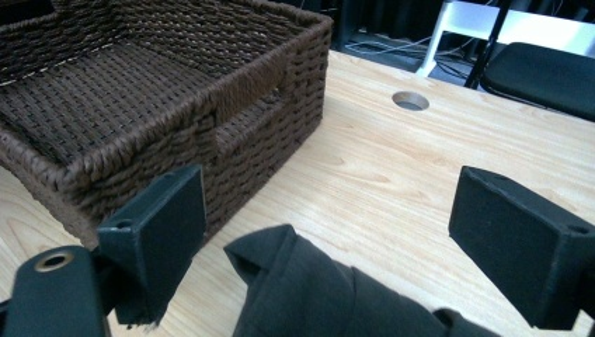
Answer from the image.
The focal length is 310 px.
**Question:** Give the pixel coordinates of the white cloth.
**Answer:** White cloth not visible.

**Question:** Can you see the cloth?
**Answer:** Yes.

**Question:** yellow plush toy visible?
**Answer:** No.

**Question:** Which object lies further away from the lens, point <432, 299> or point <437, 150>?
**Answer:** Point <437, 150>.

